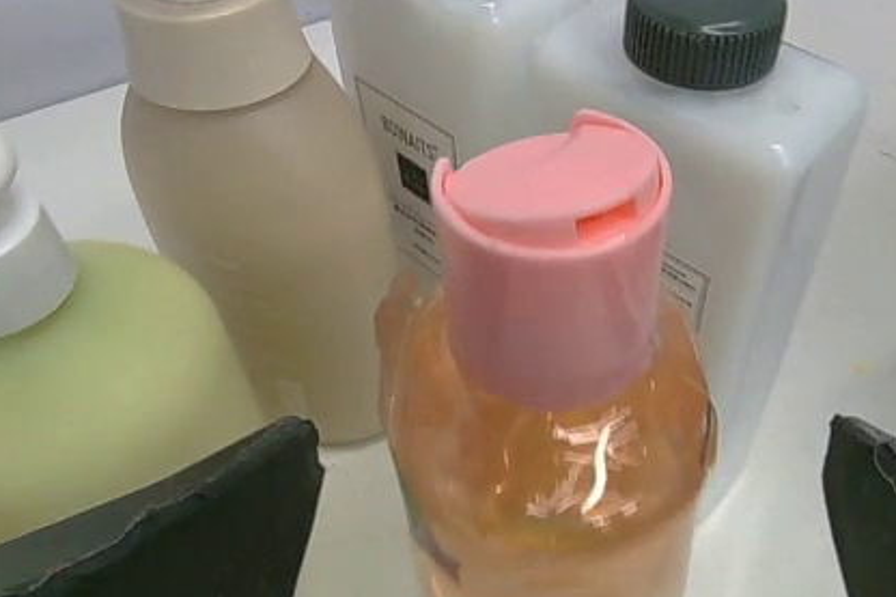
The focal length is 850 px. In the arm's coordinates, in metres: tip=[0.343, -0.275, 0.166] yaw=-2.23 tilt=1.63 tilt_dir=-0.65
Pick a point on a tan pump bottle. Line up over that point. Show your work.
Tan pump bottle: at (240, 175)
Spot straight below the gripper: (574, 436)
Error right in the image ≈ -0.090 m
Error up in the image ≈ 0.095 m
Image right, in the arm's axes = (cos(yaw), sin(yaw)) = (cos(-2.23), sin(-2.23)) = (-0.612, -0.790)
Image up, in the arm's axes = (-sin(yaw), cos(yaw)) = (0.790, -0.612)
Move = error right · image right + error up · image up = -0.090 · (-0.612, -0.790) + 0.095 · (0.790, -0.612) = (0.130, 0.013) m
New position = tip + move = (0.343, -0.275) + (0.130, 0.013) = (0.473, -0.262) m
Distance to move = √(0.130² + 0.013²) = 0.131 m
Already lined up (within 0.02 m)? 0.131 ≥ 0.02, so no
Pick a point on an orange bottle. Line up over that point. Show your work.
Orange bottle: at (552, 520)
Spot straight below the gripper: (574, 436)
Error right in the image ≈ -0.004 m
Error up in the image ≈ -0.027 m
Image right, in the arm's axes = (cos(yaw), sin(yaw)) = (cos(-2.23), sin(-2.23)) = (-0.612, -0.790)
Image up, in the arm's axes = (-sin(yaw), cos(yaw)) = (0.790, -0.612)
Move = error right · image right + error up · image up = -0.004 · (-0.612, -0.790) + (-0.027) · (0.790, -0.612) = (-0.019, 0.020) m
New position = tip + move = (0.343, -0.275) + (-0.019, 0.020) = (0.324, -0.255) m
Distance to move = √((-0.019)² + 0.020²) = 0.028 m
Already lined up (within 0.02 m)? 0.028 ≥ 0.02, so no
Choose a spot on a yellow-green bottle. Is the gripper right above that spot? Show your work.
Yellow-green bottle: at (35, 391)
Spot straight below the gripper: (574, 436)
Error right in the image ≈ -0.114 m
Error up in the image ≈ 0.022 m
Image right, in the arm's axes = (cos(yaw), sin(yaw)) = (cos(-2.23), sin(-2.23)) = (-0.612, -0.790)
Image up, in the arm's axes = (-sin(yaw), cos(yaw)) = (0.790, -0.612)
Move = error right · image right + error up · image up = -0.114 · (-0.612, -0.790) + 0.022 · (0.790, -0.612) = (0.087, 0.077) m
New position = tip + move = (0.343, -0.275) + (0.087, 0.077) = (0.430, -0.198) m
Distance to move = √(0.087² + 0.077²) = 0.116 m
Lined up (within 0.02 m)? 0.116 ≥ 0.02, so no
